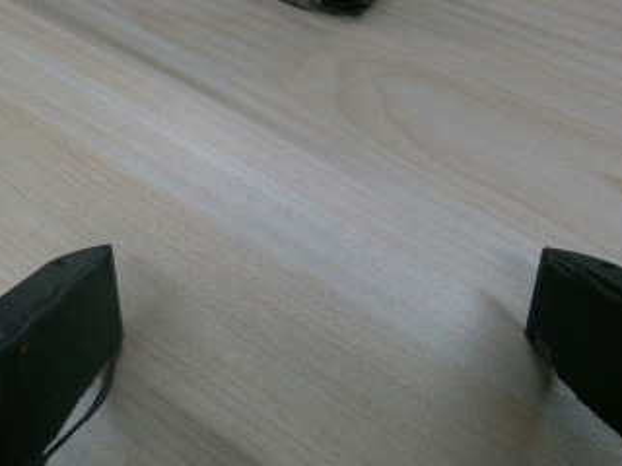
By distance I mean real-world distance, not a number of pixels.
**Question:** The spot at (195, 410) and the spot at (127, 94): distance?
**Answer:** Just about 0.096 m.

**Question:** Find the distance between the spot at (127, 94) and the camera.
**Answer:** 0.128 m or so.

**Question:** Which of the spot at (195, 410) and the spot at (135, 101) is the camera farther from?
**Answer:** the spot at (135, 101)

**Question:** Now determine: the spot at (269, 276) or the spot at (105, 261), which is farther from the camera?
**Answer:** That would be the spot at (269, 276).

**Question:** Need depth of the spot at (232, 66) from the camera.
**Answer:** 0.136 m from the camera.

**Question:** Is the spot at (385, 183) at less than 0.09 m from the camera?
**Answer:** no

